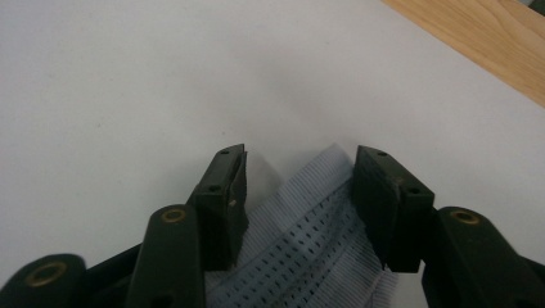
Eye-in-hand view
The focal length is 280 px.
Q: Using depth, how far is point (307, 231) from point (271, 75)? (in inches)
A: 3.0
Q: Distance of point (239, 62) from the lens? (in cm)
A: 13.3
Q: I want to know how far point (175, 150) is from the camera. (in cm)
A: 11.4
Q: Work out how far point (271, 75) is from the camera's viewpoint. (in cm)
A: 13.1
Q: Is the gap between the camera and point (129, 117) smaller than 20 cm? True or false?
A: true
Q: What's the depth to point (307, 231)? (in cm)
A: 8.9
